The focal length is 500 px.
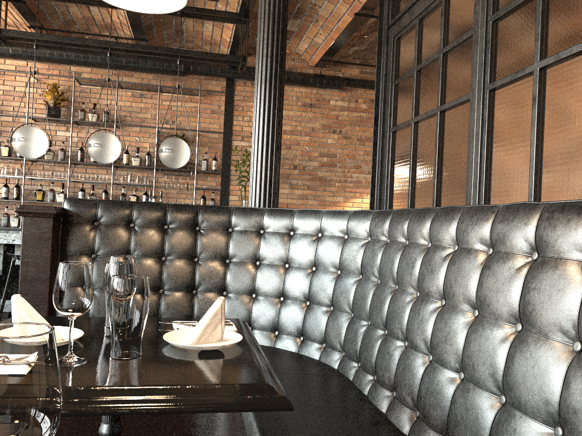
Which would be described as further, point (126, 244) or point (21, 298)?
point (126, 244)

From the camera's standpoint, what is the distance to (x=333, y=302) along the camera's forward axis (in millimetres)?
2361

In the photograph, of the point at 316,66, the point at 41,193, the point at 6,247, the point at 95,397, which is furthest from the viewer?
the point at 316,66

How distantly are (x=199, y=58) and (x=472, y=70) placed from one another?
157 inches

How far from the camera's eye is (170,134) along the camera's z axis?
748 cm

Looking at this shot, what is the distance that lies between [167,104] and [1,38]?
2532 millimetres

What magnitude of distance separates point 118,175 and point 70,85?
4.71 feet

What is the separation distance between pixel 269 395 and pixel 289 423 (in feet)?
1.61

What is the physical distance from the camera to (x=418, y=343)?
160 centimetres

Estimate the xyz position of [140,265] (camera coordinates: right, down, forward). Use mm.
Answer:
(-795, 254, 2665)

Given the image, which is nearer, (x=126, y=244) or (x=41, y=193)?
(x=126, y=244)

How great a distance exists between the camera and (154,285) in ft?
8.74

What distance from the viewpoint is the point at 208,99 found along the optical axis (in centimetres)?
759

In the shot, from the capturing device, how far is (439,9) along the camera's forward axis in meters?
2.73

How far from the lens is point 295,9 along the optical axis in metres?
6.07

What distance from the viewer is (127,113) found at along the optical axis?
7358 millimetres

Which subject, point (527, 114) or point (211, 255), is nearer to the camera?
point (527, 114)

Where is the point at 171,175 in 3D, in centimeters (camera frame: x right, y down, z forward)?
(-174, -62, 734)

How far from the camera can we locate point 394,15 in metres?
3.34

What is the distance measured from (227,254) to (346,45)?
494cm

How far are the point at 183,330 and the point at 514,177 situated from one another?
1.41 metres

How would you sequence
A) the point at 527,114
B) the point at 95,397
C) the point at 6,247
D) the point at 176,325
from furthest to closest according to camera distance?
the point at 6,247 → the point at 527,114 → the point at 176,325 → the point at 95,397

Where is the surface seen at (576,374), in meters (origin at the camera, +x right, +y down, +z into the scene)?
(0.55, 0.30, 0.98)
